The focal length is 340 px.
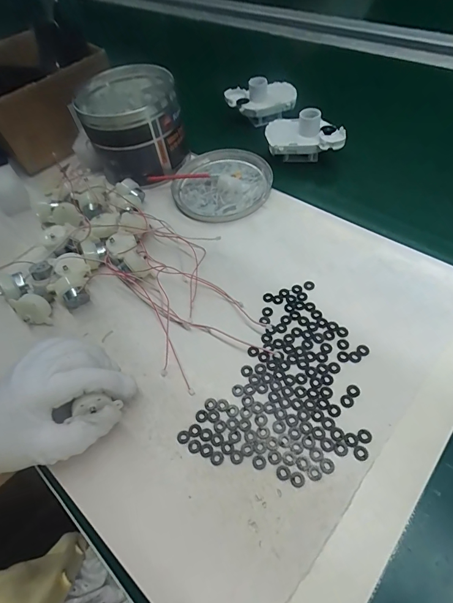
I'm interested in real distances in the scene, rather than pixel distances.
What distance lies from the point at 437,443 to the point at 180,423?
0.20 m

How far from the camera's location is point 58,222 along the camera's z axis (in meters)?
0.43

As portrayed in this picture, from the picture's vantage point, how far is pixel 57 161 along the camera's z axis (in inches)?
20.25

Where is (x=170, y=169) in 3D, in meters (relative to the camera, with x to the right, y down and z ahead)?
(-0.078, -0.184, 0.478)

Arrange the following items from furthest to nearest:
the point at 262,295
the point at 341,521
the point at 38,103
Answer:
the point at 38,103, the point at 262,295, the point at 341,521

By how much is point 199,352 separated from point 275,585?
0.592ft

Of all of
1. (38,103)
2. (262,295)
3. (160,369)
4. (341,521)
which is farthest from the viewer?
(38,103)

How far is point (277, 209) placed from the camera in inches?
16.81

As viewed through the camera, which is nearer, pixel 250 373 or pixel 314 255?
pixel 250 373

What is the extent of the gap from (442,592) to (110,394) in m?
0.26

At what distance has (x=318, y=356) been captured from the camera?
31.2 cm

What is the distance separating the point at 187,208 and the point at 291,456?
30.9 centimetres

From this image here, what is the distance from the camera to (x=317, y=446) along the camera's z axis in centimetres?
27.0

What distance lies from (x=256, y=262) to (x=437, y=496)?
25.6 centimetres

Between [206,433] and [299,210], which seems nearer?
[206,433]

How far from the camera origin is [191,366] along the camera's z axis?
320mm

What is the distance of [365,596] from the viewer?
8.56 inches

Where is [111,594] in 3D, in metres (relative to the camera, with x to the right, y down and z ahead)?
(-0.102, 0.262, 0.307)

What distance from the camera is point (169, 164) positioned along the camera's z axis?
18.59 inches

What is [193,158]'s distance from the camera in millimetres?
495

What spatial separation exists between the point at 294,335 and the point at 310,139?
11.04 inches

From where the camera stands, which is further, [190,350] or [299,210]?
[299,210]

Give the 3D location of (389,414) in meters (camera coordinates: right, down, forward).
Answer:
(0.131, 0.092, 0.277)
